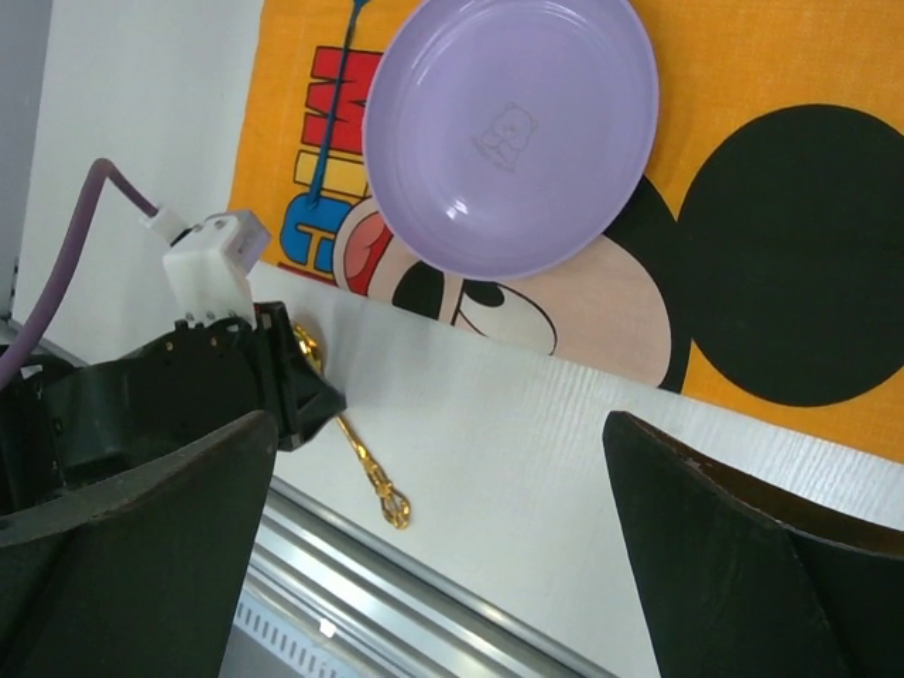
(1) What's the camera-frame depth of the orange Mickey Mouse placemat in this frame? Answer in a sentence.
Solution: I'd estimate 0.315 meters.
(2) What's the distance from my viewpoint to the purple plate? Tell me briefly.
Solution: Close to 0.373 meters.
